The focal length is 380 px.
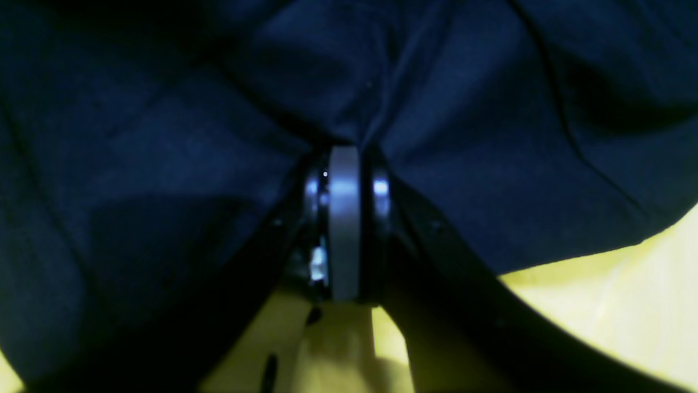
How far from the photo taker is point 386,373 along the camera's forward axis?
0.486 feet

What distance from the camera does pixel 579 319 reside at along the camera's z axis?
7.52 inches

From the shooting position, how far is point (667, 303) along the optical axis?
22.5cm

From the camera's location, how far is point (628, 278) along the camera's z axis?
8.02 inches
